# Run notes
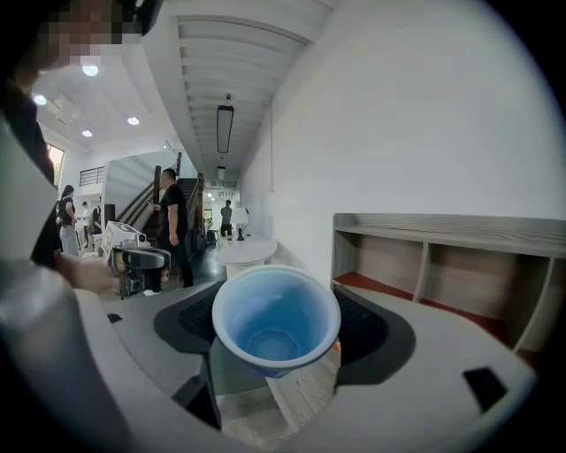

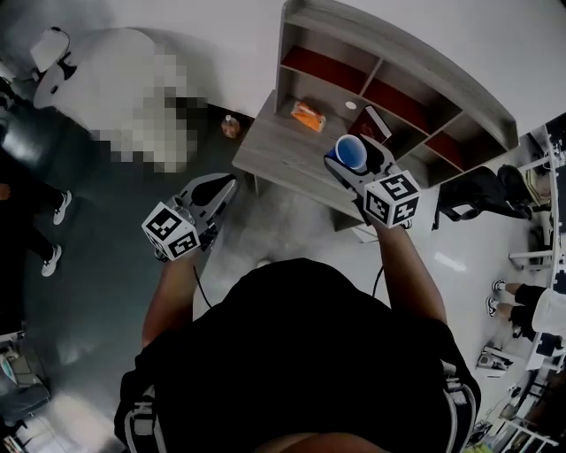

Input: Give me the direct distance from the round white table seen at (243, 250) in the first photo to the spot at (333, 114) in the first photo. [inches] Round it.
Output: About 44 inches
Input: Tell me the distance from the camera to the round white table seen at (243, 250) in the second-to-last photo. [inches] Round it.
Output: About 41 inches
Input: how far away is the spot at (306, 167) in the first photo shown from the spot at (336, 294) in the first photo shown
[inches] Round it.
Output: About 36 inches
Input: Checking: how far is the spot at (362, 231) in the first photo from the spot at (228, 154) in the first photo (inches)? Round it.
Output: About 139 inches
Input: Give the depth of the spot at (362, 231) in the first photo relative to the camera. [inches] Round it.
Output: About 15 inches
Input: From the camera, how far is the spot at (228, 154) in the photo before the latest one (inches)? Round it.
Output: About 118 inches
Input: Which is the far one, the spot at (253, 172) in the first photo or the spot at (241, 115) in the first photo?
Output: The spot at (253, 172) in the first photo
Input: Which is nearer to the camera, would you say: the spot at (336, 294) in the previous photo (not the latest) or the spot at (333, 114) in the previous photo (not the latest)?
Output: The spot at (336, 294) in the previous photo (not the latest)
